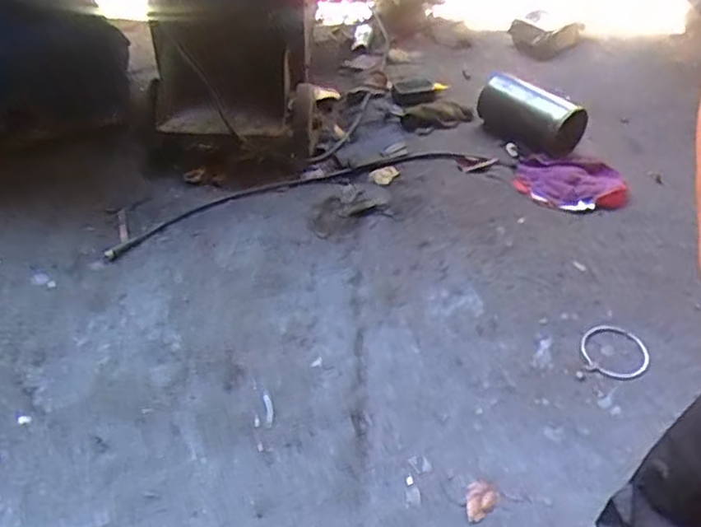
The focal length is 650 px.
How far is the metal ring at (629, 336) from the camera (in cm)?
100.9
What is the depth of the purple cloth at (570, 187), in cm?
131.4
